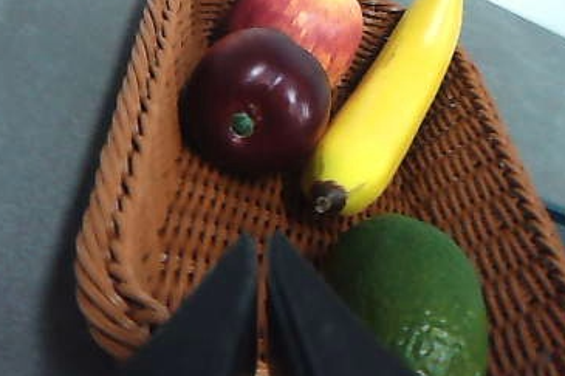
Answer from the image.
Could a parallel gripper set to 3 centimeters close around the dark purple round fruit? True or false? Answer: false
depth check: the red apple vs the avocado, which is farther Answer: the red apple
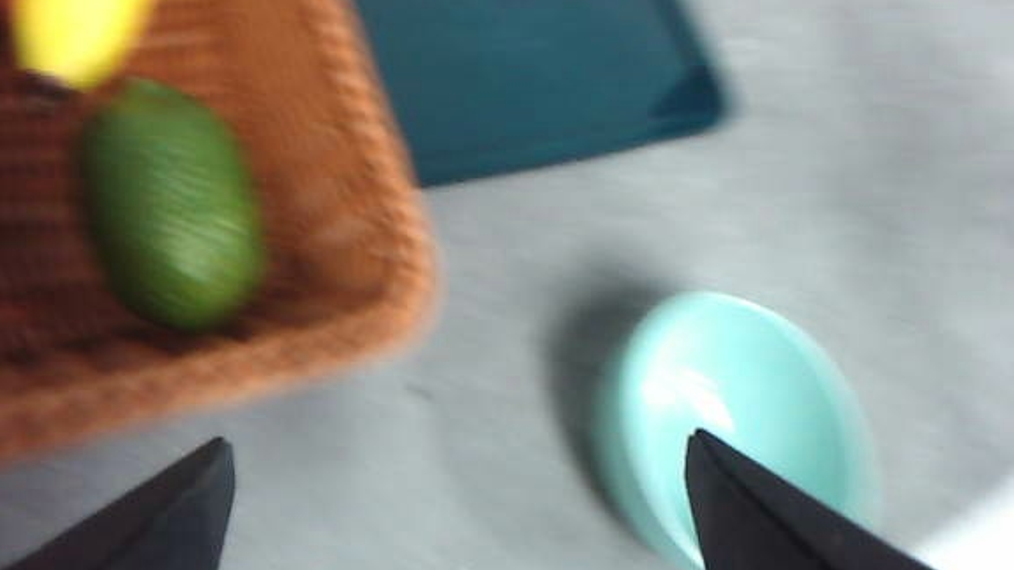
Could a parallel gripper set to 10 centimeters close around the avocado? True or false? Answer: true
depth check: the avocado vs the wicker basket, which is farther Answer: the wicker basket
